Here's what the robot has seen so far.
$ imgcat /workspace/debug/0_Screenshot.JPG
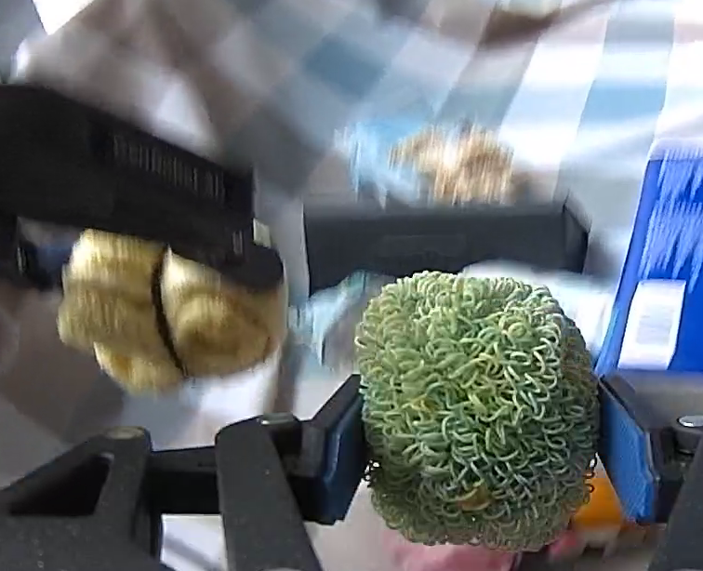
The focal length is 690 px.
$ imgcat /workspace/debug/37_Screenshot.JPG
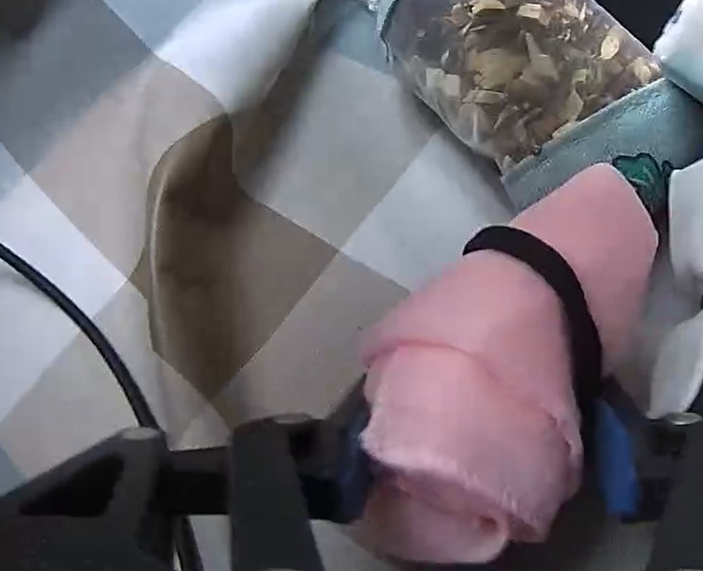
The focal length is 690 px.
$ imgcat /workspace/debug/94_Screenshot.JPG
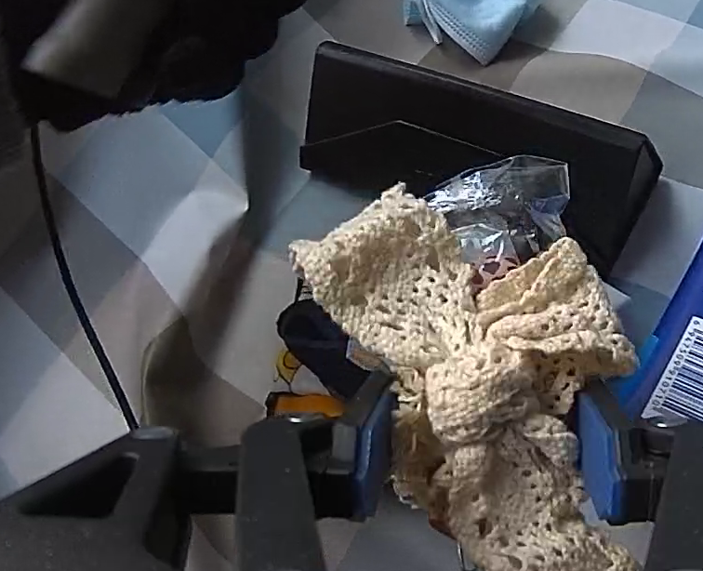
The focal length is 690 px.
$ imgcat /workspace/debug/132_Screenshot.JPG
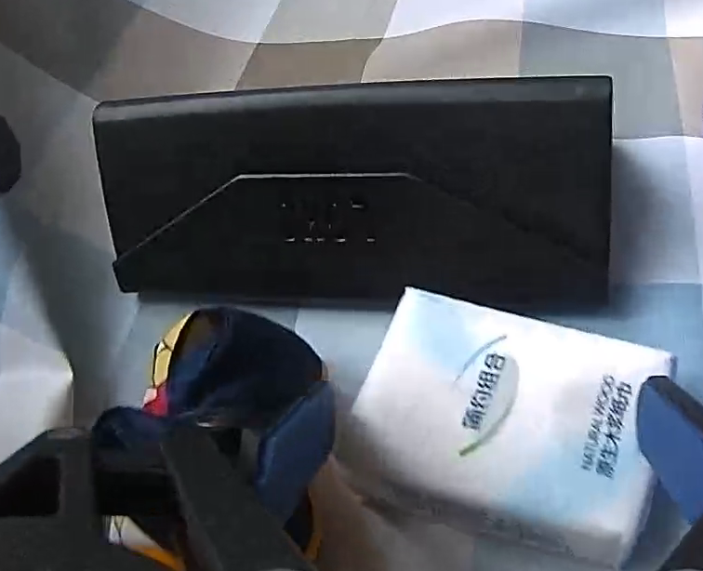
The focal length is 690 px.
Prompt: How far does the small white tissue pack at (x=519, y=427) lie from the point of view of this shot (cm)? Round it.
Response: In this image, the depth of the small white tissue pack at (x=519, y=427) is roughly 13 cm.

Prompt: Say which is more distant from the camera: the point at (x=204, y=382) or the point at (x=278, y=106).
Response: Seen from the camera, of the point at (x=204, y=382) and the point at (x=278, y=106) the further one is the point at (x=278, y=106).

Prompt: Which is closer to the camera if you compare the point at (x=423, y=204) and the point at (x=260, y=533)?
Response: Measured from the camera, the closer of the point at (x=423, y=204) and the point at (x=260, y=533) is the point at (x=260, y=533).

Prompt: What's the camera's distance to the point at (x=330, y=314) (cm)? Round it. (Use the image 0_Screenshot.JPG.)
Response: From the lens, the point at (x=330, y=314) is about 37 cm away.

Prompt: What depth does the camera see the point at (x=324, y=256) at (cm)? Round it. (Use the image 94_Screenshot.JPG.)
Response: As far as I can tell, the point at (x=324, y=256) is 14 cm from the camera.

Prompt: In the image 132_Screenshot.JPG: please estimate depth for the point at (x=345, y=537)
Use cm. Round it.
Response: The distance between the camera and the point at (x=345, y=537) comes out to 17 cm.

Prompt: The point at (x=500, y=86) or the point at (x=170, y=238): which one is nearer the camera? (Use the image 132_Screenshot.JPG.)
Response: Between the point at (x=500, y=86) and the point at (x=170, y=238), the lens is nearest to the point at (x=500, y=86).

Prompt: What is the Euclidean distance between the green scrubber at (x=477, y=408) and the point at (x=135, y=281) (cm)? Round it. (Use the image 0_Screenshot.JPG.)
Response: The real-world distance between the green scrubber at (x=477, y=408) and the point at (x=135, y=281) is approximately 16 cm.

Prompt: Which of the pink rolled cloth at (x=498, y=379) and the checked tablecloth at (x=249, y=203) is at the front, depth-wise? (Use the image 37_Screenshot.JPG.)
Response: Measured from the camera, the closer of the pink rolled cloth at (x=498, y=379) and the checked tablecloth at (x=249, y=203) is the pink rolled cloth.

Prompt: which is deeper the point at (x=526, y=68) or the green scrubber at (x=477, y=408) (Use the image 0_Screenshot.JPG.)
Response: Measured from the camera, the farther of the point at (x=526, y=68) and the green scrubber at (x=477, y=408) is the point at (x=526, y=68).

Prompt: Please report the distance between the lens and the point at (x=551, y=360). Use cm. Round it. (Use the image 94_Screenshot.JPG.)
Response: The camera is separated from the point at (x=551, y=360) by 12 cm.

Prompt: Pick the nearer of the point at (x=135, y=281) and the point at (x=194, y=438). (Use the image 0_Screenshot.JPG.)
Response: Between the point at (x=135, y=281) and the point at (x=194, y=438), the one more in the foreground is the point at (x=135, y=281).

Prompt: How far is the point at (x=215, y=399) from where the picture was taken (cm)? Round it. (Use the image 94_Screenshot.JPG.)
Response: Seen from the camera, the point at (x=215, y=399) lies at a depth of 29 cm.

